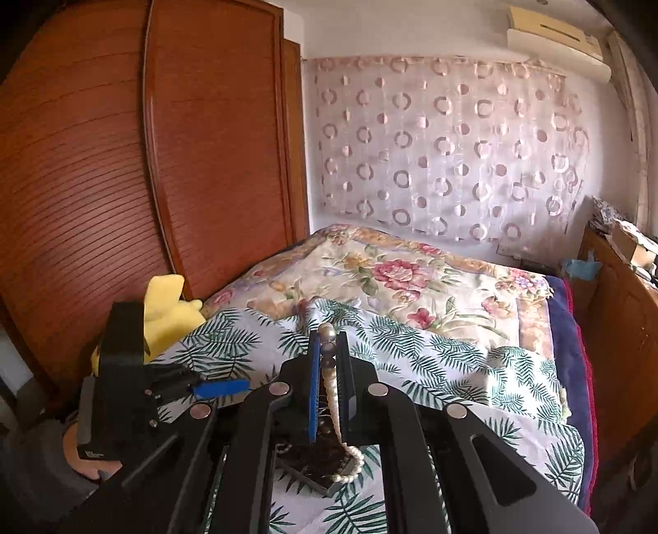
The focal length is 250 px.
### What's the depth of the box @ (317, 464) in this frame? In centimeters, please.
18 cm.

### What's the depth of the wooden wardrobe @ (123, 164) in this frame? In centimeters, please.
57 cm.

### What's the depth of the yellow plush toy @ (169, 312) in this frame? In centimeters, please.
61 cm.

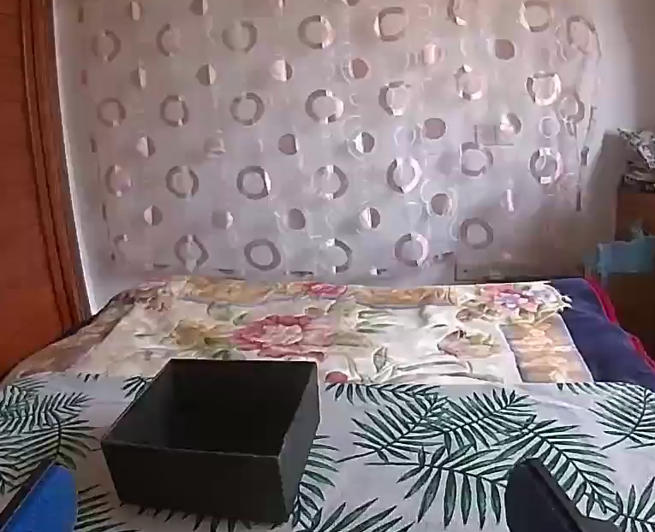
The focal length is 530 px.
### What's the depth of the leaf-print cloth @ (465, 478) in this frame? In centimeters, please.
34 cm.

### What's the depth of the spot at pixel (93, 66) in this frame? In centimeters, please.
214 cm.

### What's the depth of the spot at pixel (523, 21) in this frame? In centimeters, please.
192 cm.

